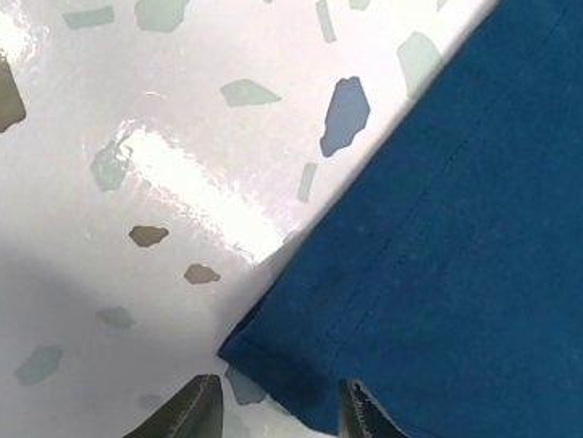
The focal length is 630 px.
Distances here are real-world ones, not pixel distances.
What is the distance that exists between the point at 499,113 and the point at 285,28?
71mm

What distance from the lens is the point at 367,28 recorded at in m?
0.170

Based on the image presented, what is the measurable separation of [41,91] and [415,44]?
0.319ft

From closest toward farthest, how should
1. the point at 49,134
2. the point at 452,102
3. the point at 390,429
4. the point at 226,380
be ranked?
1. the point at 390,429
2. the point at 49,134
3. the point at 226,380
4. the point at 452,102

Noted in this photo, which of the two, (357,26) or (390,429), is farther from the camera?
(357,26)

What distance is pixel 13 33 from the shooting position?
137 millimetres

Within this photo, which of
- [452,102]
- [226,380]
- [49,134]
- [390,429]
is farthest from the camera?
[452,102]

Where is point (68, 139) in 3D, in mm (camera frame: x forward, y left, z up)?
(142, 49, 17)

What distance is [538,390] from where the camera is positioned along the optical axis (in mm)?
207

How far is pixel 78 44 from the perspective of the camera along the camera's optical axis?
14.2cm

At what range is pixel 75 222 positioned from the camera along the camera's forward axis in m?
0.144

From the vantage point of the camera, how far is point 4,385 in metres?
0.140

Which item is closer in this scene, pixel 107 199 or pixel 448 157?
pixel 107 199

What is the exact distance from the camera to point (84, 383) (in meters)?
0.147

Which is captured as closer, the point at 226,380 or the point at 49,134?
the point at 49,134

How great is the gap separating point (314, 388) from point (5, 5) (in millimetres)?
117

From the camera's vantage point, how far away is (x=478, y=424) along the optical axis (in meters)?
0.198

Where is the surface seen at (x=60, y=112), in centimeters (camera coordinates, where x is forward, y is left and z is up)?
(14.1, 5.0, 2.3)

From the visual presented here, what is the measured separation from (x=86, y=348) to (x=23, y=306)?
1.7 cm

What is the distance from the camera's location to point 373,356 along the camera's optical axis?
17.9cm

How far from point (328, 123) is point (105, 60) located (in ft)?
0.186

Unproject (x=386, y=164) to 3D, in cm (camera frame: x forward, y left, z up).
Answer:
(17.5, -2.6, 1.5)
